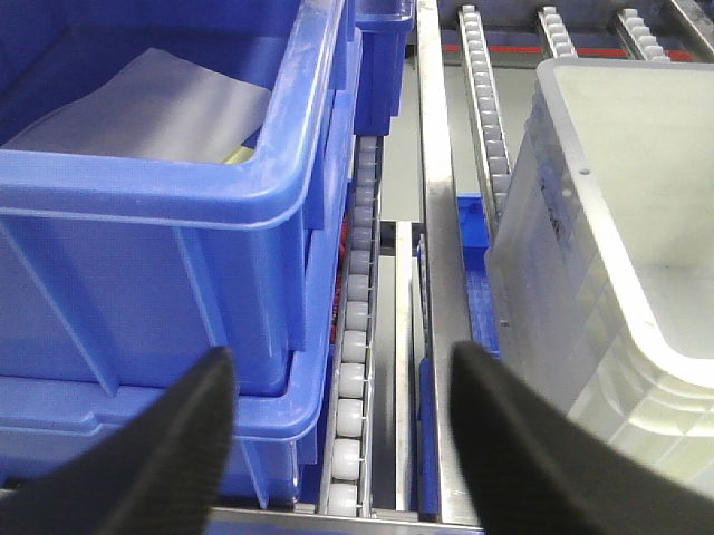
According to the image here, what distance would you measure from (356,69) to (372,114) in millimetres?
140

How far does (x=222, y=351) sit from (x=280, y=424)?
17.4 cm

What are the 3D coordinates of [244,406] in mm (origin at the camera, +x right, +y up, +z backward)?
(-49, -82, -280)

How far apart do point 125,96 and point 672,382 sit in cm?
43.7

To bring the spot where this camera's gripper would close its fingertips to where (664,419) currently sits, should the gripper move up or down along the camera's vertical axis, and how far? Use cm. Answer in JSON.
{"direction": "down", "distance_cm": 5.6}

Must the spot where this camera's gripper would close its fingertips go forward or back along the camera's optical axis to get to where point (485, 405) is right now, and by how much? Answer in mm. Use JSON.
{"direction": "back", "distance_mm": 28}

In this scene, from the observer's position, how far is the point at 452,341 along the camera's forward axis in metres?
0.461

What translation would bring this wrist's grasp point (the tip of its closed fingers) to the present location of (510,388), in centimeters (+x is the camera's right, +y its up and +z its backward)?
(2.8, 0.6, 2.7)

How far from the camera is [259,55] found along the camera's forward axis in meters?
0.569

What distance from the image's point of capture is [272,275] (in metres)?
0.231

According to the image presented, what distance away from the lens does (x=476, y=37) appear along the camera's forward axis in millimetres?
1021

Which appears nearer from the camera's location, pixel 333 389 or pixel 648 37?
pixel 333 389

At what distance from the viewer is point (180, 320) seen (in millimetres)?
234

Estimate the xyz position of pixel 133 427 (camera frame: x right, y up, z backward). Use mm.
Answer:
(-32, -28, -85)

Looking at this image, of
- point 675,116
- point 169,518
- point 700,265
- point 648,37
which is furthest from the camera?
point 648,37

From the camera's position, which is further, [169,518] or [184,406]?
[184,406]

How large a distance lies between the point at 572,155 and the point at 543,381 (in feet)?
0.530

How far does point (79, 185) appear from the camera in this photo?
172 millimetres

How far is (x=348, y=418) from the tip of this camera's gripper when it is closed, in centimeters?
36.3

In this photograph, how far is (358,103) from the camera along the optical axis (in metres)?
0.672

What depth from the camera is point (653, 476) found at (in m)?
0.071

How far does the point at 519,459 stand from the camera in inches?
3.01

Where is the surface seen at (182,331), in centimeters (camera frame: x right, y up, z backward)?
(-6.9, -3.8, -24.0)

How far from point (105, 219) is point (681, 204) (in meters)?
0.494

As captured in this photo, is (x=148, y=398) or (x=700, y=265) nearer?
(x=148, y=398)

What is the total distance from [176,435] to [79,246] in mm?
139

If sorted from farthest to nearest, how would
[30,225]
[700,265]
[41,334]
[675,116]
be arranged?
1. [700,265]
2. [675,116]
3. [41,334]
4. [30,225]
